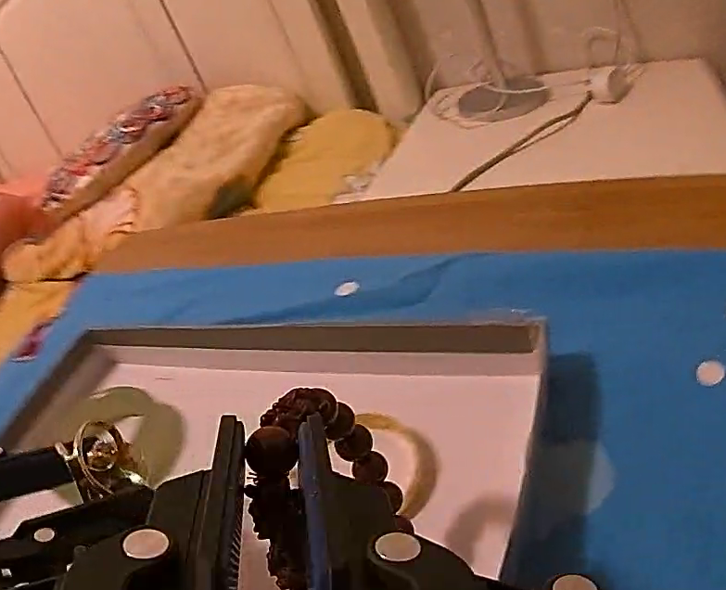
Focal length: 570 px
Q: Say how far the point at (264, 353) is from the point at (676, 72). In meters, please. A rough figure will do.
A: 0.82
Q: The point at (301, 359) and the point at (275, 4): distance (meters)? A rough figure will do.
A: 0.88
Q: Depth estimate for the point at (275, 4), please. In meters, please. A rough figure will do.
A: 0.95
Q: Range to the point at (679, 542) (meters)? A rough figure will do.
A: 0.16
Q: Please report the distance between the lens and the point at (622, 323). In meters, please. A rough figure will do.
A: 0.25
